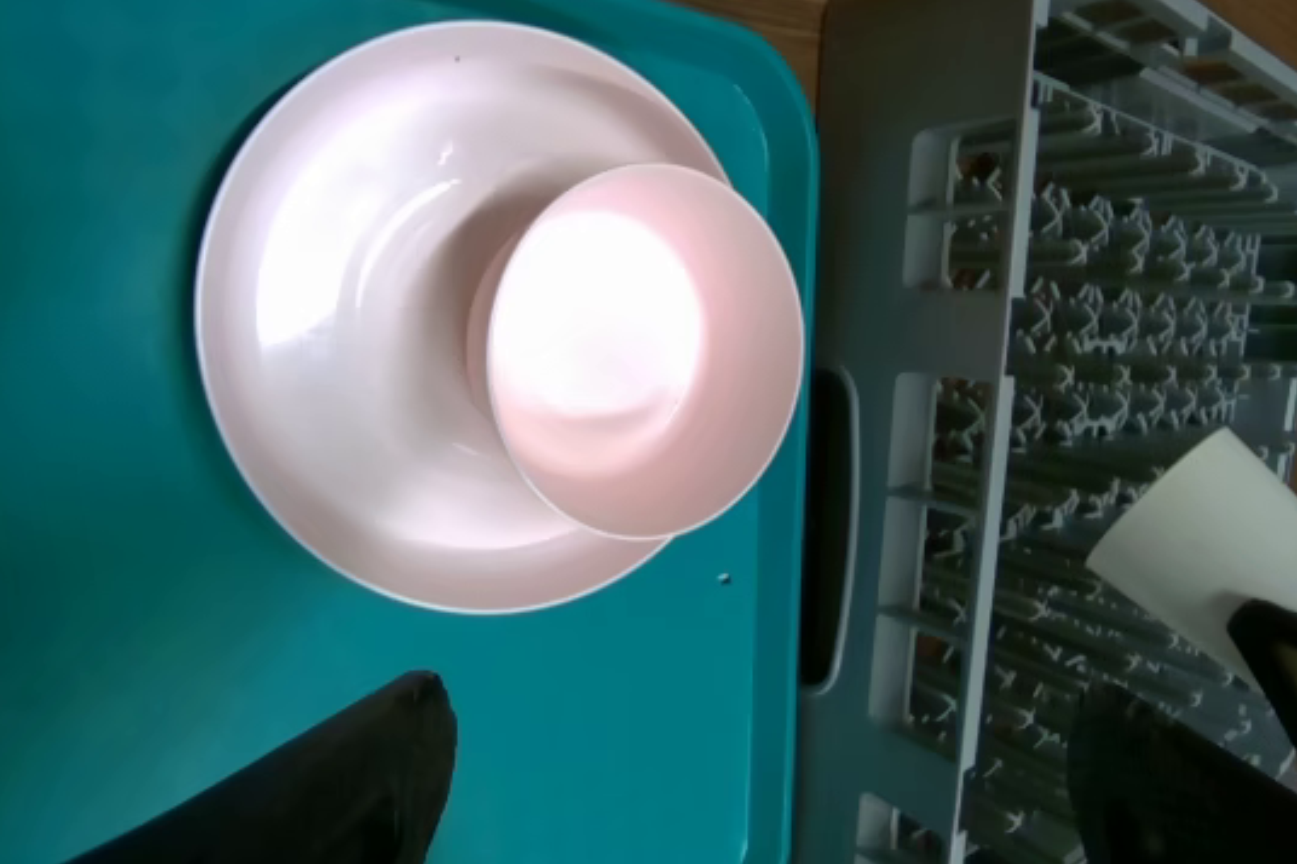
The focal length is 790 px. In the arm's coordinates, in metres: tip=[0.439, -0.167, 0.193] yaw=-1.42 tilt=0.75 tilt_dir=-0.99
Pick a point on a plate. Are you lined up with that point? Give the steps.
Plate: pixel (410, 156)
Where the gripper would land if it went straight down: (359, 462)
Gap right in the picture ≈ 0.021 m
Gap up in the picture ≈ 0.092 m
Picture right, in the arm's axes = (cos(yaw), sin(yaw)) = (cos(-1.42), sin(-1.42)) = (0.150, -0.989)
Picture up, in the arm's axes = (-sin(yaw), cos(yaw)) = (0.989, 0.150)
Move = gap right × picture right + gap up × picture up = 0.021 × (0.150, -0.989) + 0.092 × (0.989, 0.150) = (0.094, -0.007) m
New position = tip + move = (0.439, -0.167) + (0.094, -0.007) = (0.533, -0.174) m
Distance to move = √(0.094² + (-0.007)²) = 0.094 m
Lined up (within 0.02 m)? 0.094 ≥ 0.02, so no
